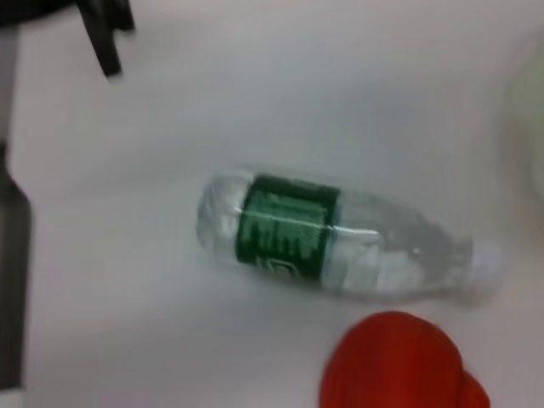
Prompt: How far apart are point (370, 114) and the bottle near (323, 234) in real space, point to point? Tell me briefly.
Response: It comes to 14.6 cm.

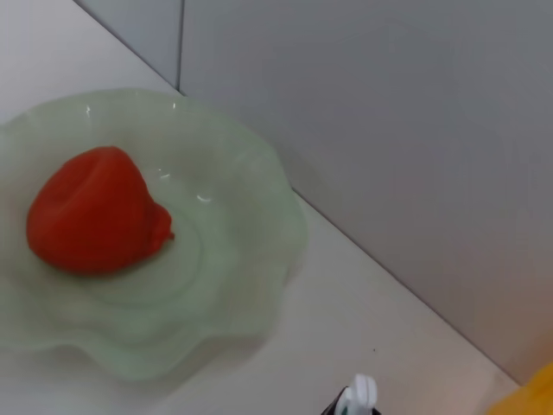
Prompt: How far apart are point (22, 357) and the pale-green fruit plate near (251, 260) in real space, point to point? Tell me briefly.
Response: It comes to 15.2 cm.

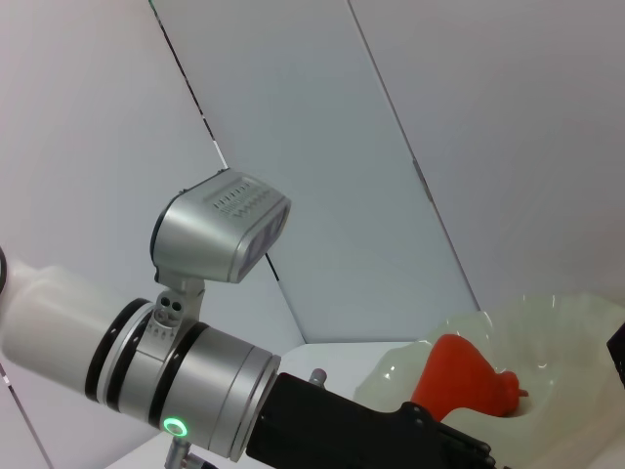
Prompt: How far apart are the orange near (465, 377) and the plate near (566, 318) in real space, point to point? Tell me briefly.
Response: It comes to 11.9 cm.

